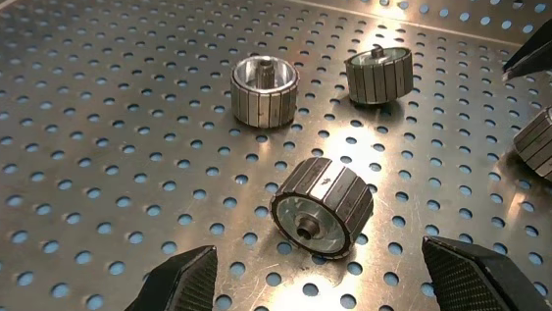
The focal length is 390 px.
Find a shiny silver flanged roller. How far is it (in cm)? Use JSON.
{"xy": [321, 208], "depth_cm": 15.4}
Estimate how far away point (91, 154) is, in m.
0.207
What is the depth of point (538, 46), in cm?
13.9
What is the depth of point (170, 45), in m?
0.276
